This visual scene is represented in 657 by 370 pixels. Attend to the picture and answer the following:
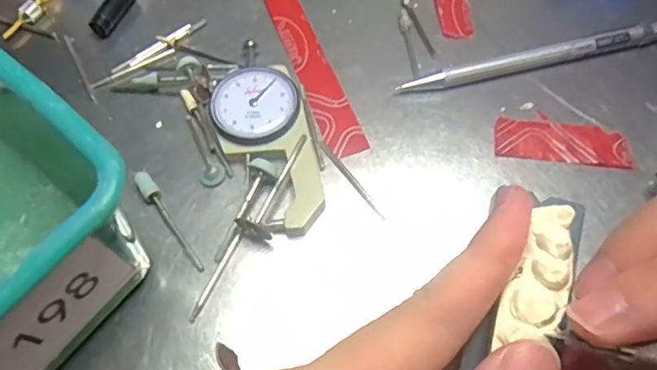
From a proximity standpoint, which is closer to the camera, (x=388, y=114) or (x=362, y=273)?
(x=362, y=273)

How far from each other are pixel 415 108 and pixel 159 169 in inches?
4.44

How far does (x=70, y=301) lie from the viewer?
0.164 m

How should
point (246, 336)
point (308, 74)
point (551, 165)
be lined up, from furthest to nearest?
point (308, 74)
point (551, 165)
point (246, 336)

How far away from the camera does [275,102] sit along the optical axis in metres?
0.225

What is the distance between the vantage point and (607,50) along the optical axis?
242 mm

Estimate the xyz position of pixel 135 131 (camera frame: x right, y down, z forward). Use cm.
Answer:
(-8.4, -2.3, 23.4)

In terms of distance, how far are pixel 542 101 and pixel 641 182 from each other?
52 mm

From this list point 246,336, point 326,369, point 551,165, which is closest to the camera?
point 326,369

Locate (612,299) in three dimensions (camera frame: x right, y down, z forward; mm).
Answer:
(68, 27, 126)

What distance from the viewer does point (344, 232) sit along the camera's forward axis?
0.689 ft

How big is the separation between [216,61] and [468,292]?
169 mm

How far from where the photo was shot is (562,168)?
21.8 cm

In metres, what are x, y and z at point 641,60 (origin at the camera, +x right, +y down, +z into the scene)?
(0.145, -0.058, 0.246)

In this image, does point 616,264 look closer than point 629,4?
Yes

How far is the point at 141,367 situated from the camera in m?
0.186

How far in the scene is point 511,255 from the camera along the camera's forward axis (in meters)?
0.133

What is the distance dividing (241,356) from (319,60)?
13.6 cm

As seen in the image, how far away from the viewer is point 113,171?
0.478 ft

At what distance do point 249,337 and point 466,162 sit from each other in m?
0.111

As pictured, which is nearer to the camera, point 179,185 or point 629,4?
point 179,185

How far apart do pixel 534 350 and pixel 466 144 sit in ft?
0.379

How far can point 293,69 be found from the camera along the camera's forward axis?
0.808 feet
